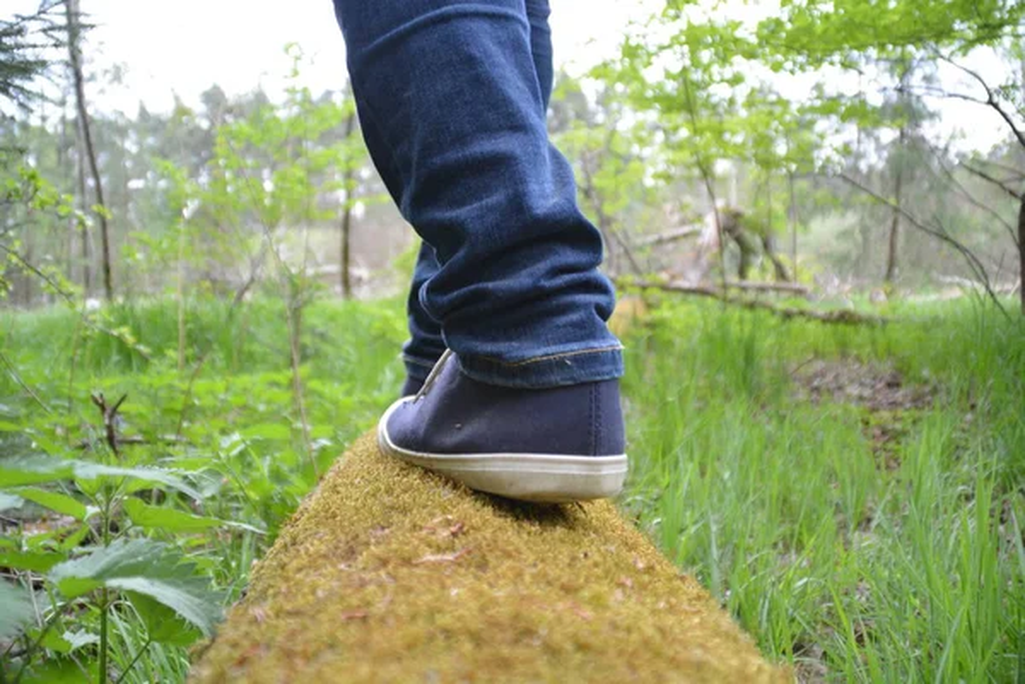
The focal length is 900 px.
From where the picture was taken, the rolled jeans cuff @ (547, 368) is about 71.1 centimetres away.
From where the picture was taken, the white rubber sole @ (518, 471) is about 70.4 centimetres away.
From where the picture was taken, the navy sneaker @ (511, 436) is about 71.3 centimetres away.
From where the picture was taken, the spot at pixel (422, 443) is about 77.3 centimetres away.
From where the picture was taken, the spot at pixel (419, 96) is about 71.4 centimetres away.
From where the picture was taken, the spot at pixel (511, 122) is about 71.6 centimetres away.
